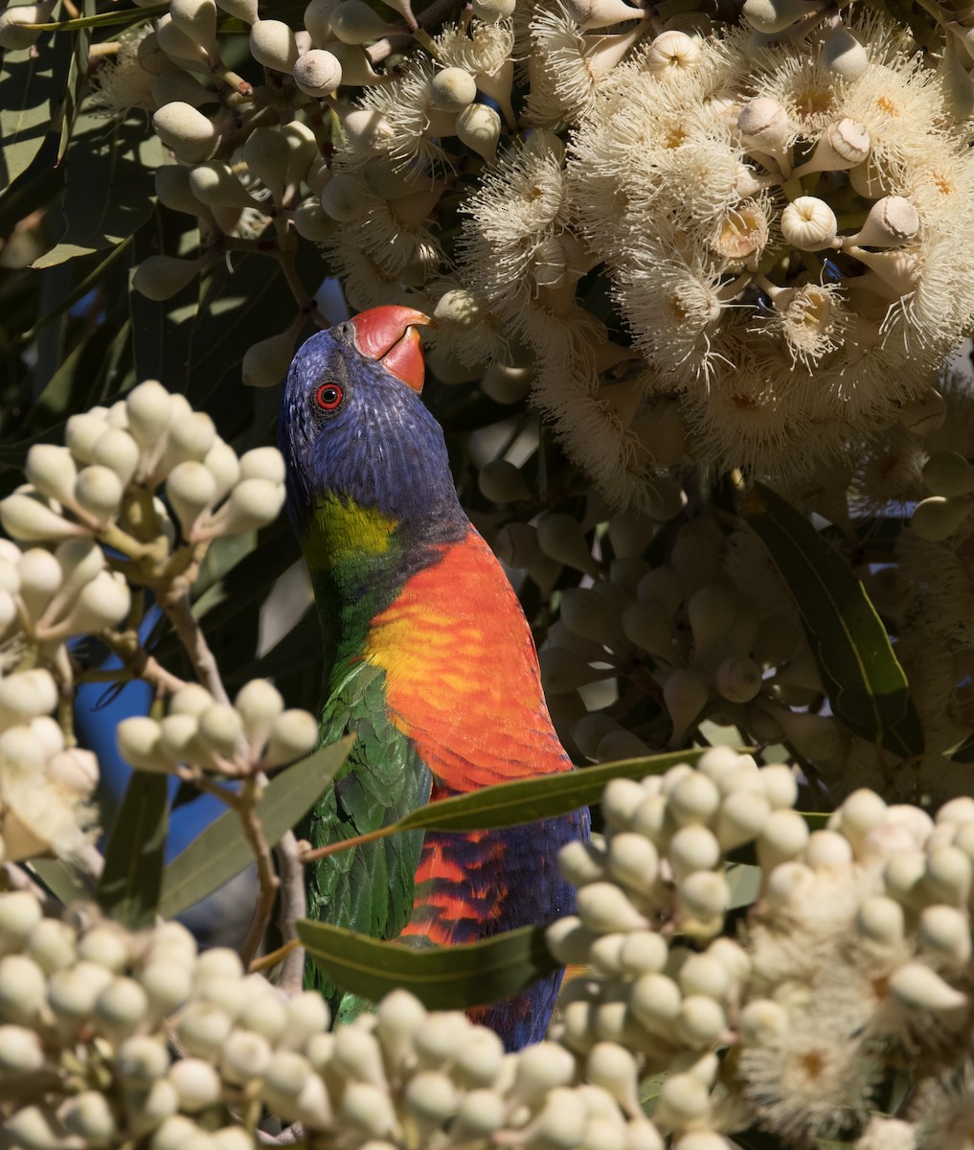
camera depth of the rainbow lorikeet at pixel <413, 663>: 0.603 m.
